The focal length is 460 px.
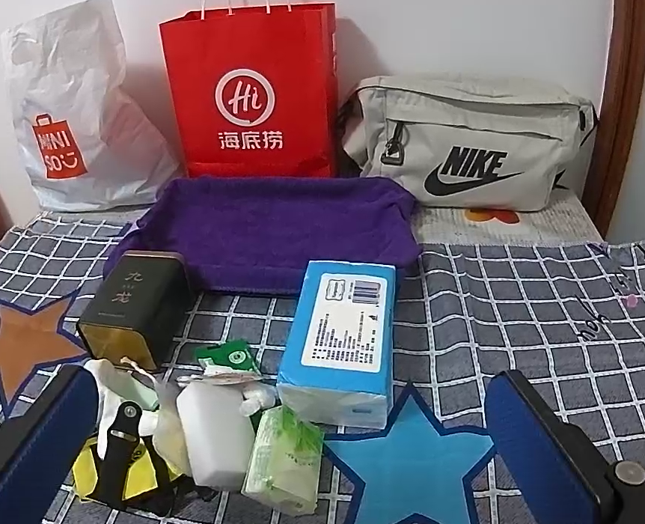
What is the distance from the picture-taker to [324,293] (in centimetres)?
43.1

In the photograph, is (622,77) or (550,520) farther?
(622,77)

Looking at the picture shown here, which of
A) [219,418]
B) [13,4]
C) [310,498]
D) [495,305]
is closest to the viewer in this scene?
[310,498]

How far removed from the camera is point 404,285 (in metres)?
0.53

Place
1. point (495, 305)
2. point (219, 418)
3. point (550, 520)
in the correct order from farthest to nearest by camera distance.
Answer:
point (495, 305) → point (219, 418) → point (550, 520)

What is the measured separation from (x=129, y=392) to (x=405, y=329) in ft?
0.93

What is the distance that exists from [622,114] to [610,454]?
58.5 cm

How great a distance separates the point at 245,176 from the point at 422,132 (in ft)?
0.88

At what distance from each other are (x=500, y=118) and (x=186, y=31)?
0.45 m

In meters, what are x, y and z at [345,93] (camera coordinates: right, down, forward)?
(0.039, -0.269, 0.706)

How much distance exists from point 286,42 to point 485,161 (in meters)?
0.31

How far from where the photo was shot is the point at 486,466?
332mm

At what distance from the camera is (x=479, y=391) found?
0.39 metres

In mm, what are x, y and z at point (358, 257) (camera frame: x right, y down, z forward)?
(43, -6, 555)

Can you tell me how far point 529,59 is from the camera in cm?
64.9

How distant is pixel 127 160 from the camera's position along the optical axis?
0.61m

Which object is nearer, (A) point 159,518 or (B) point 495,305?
(A) point 159,518

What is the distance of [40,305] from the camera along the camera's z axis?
49.3 centimetres

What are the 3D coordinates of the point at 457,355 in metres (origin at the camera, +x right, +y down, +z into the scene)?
(0.131, 0.091, 0.428)

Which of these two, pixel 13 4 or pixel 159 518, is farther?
pixel 13 4

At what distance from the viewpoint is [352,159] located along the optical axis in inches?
26.27

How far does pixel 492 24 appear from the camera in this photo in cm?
62.1

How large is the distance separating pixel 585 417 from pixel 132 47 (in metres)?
0.82
